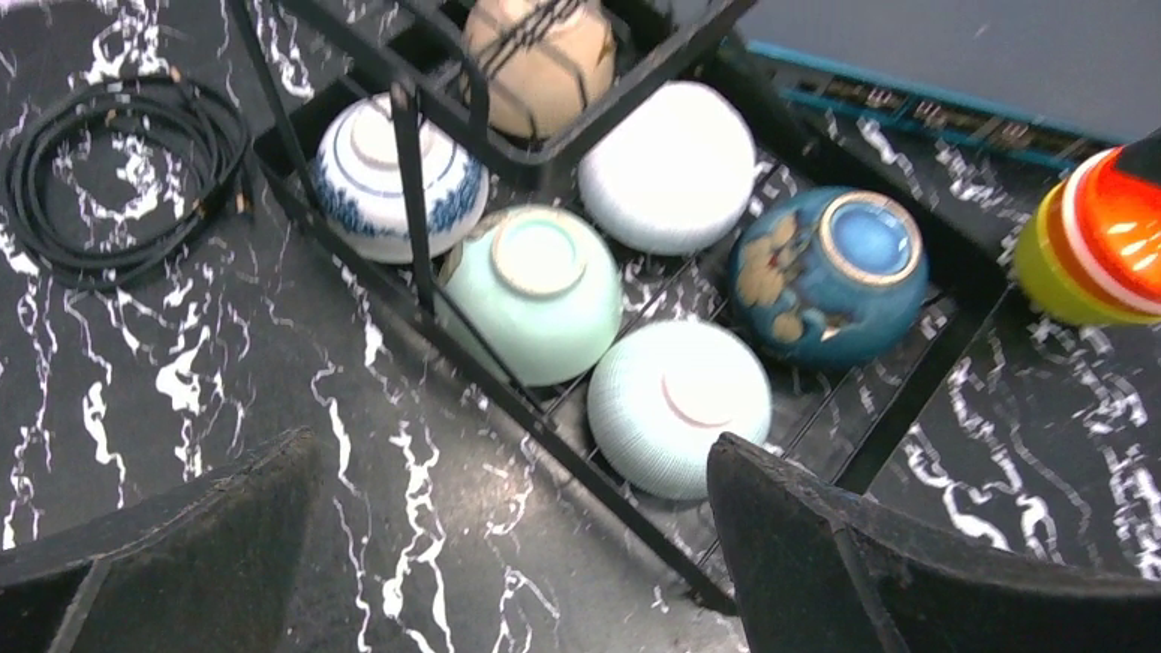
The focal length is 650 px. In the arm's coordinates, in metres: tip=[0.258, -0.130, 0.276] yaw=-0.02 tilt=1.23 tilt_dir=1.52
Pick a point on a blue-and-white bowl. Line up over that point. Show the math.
Blue-and-white bowl: at (355, 178)
Where the gripper would land: (483, 541)
Error right in the image ≈ -0.084 m
Error up in the image ≈ 0.205 m
Image right, in the arm's axes = (cos(yaw), sin(yaw)) = (cos(-0.02), sin(-0.02)) = (1.000, -0.020)
Image up, in the arm's axes = (-sin(yaw), cos(yaw)) = (0.020, 1.000)
Move = error right * image right + error up * image up = -0.084 * (1.000, -0.020) + 0.205 * (0.020, 1.000) = (-0.080, 0.207) m
Target = tip + move = (0.258, -0.130) + (-0.080, 0.207) = (0.178, 0.077) m
Distance to move = sqrt((-0.080)^2 + 0.207^2) = 0.222 m
Lined up already (within 0.02 m)? 0.222 >= 0.02, so no
